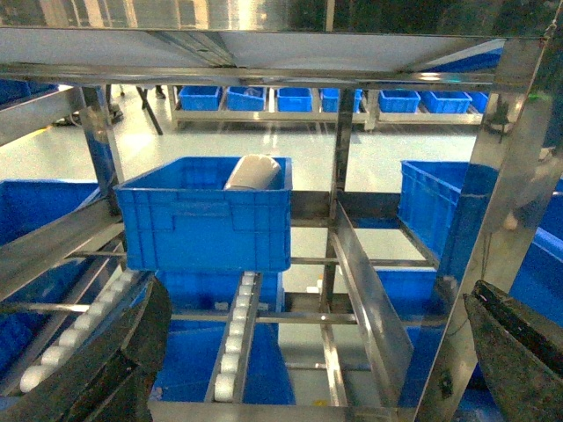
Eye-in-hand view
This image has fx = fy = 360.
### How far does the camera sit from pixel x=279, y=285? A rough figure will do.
I'd say 114 cm.

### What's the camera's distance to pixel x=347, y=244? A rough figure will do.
83 cm or so.

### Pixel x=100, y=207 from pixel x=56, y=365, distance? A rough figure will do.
roughly 63 cm

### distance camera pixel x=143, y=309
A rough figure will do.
The depth is 9 cm.

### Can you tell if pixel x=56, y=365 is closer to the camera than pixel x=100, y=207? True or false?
true

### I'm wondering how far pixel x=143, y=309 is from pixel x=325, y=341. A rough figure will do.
Roughly 115 cm in a straight line.

